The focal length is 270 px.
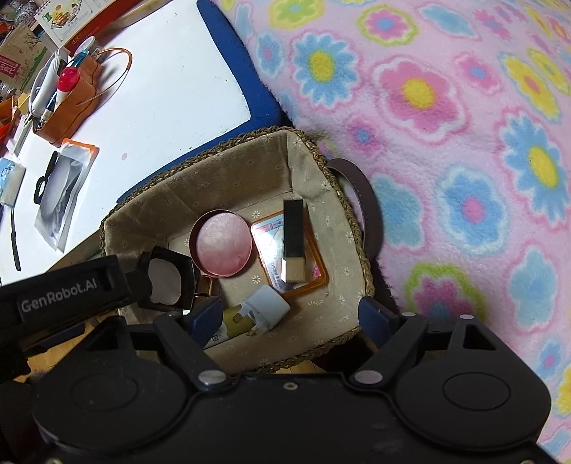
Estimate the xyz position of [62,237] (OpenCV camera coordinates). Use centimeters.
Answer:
(-32.8, 0.1, 27.7)

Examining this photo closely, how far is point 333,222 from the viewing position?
0.211 m

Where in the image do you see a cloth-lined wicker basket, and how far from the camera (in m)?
[142,221], 0.257 m

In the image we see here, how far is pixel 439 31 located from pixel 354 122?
118mm

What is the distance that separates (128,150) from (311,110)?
9.56 inches

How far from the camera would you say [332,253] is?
9.32 inches

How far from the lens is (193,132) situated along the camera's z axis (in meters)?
0.271

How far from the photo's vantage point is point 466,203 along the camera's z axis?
14.2 centimetres

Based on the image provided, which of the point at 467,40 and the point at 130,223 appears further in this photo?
the point at 130,223

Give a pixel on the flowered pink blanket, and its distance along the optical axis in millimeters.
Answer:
[445,125], 143 millimeters

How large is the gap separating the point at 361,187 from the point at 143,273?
0.723 feet

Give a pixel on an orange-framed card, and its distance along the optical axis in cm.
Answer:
(317,264), 26.6 cm

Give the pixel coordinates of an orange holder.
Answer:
[67,106]

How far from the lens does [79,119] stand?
30.6 cm

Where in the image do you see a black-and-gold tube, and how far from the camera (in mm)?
(293, 239), 254 mm

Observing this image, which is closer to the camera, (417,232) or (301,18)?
(417,232)

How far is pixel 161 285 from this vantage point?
25.3 cm

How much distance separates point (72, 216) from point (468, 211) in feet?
1.474

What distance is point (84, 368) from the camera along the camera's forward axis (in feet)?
0.155

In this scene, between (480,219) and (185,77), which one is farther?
(185,77)

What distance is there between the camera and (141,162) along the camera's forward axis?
277mm

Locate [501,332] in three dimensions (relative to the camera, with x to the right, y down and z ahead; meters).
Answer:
(0.138, 0.064, 0.127)
